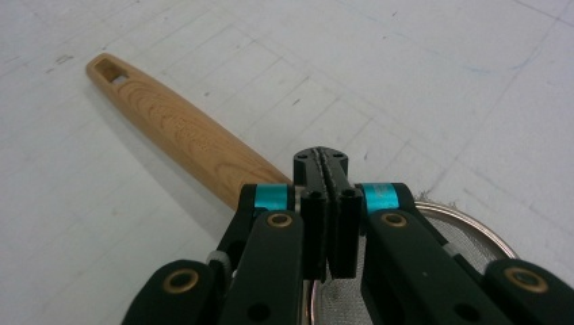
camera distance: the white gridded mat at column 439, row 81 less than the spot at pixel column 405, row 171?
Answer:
no
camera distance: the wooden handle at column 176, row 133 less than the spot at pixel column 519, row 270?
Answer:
no
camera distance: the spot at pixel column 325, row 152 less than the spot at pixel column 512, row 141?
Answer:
yes
